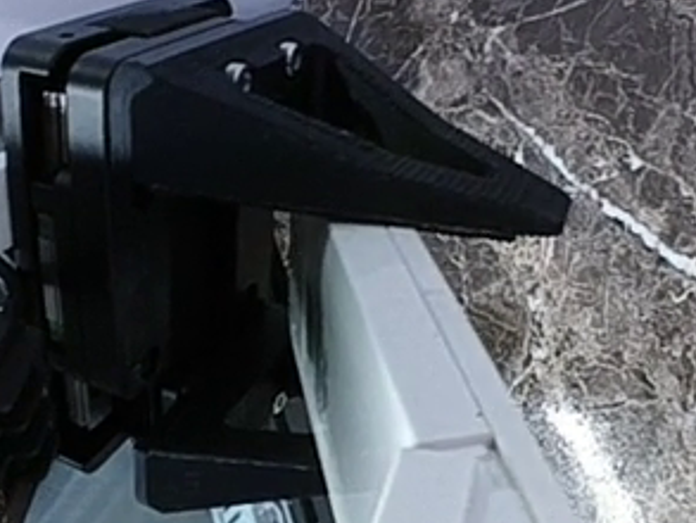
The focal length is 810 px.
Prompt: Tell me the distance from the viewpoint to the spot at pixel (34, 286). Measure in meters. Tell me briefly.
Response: Close to 0.157 metres.

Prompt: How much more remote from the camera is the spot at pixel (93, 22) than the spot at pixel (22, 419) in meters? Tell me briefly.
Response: Roughly 0.036 metres farther from the camera.

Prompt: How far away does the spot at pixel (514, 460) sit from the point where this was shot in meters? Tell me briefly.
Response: Around 0.090 metres.

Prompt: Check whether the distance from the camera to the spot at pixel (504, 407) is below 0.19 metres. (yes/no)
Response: yes

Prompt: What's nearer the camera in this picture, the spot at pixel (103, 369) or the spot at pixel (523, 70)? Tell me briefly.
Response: Going with the spot at pixel (103, 369).

